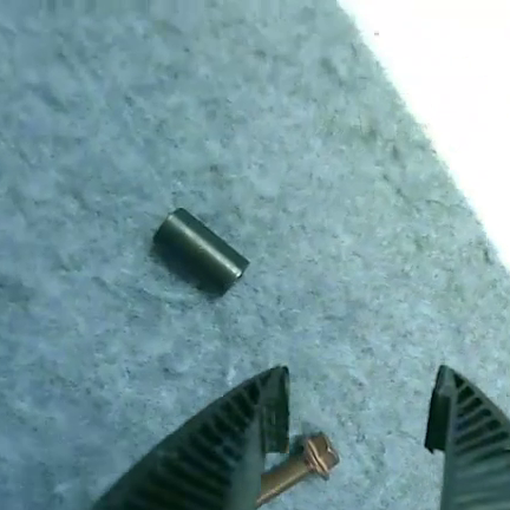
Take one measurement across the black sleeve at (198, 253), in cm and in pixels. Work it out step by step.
Actual size ~ 3.5 cm
Endpoints: (161, 223), (234, 282)
Apparent size = sqrt((234 - 161)**2 + (282 - 223)**2) = 94 px
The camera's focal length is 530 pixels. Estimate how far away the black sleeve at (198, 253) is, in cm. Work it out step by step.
Distance = focal length * actual size / apparent size = 530 * 3.5 / 94 = 19.7 cm
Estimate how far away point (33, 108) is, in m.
0.21
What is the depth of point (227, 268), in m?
0.20
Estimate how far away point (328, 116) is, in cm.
22.8
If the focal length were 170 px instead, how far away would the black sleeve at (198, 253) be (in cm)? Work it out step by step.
Distance = focal length * actual size / apparent size = 170 * 3.5 / 94 = 6.3 cm
